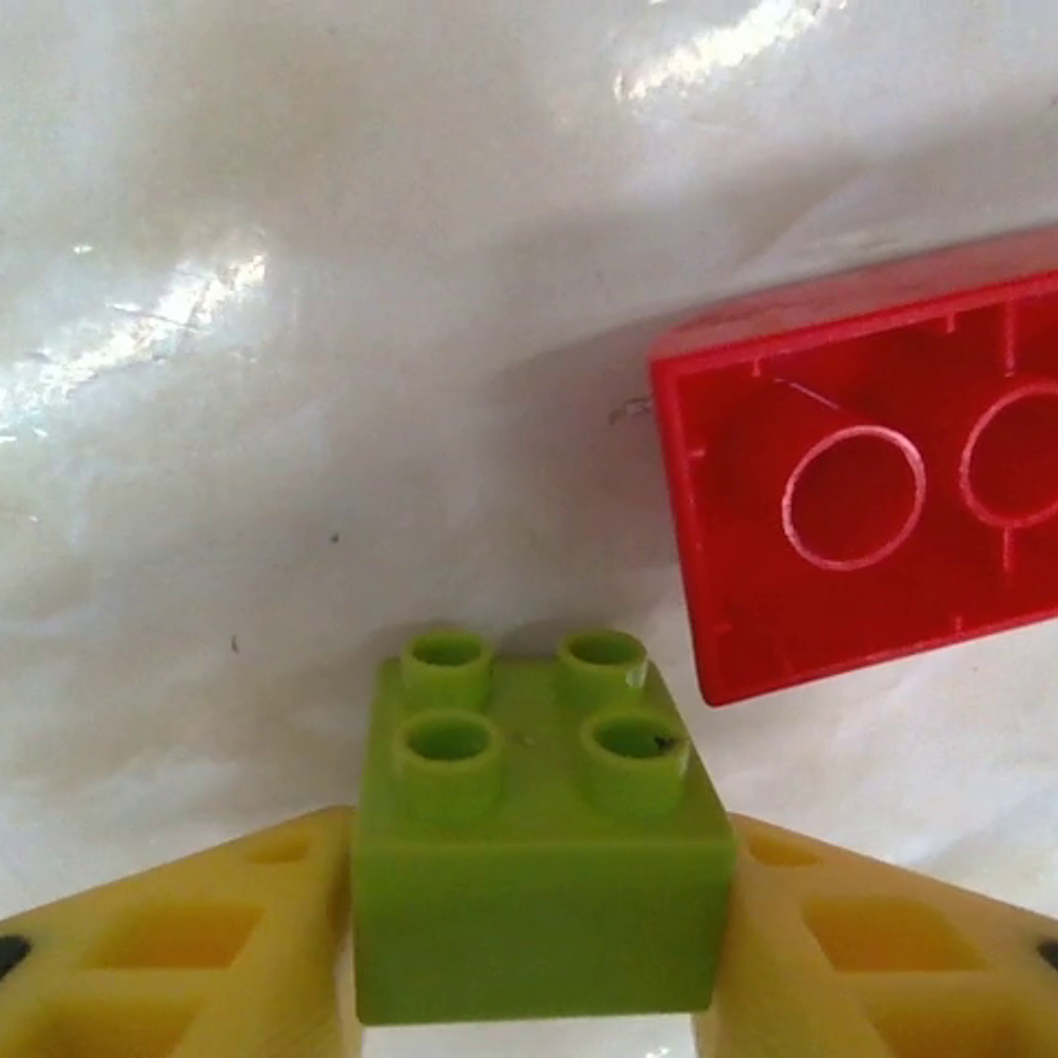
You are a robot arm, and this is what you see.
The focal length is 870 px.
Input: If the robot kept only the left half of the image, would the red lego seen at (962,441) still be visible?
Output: No
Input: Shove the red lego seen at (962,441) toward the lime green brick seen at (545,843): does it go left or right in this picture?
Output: Left
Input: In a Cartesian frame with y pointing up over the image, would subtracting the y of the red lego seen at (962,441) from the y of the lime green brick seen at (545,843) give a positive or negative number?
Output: Negative
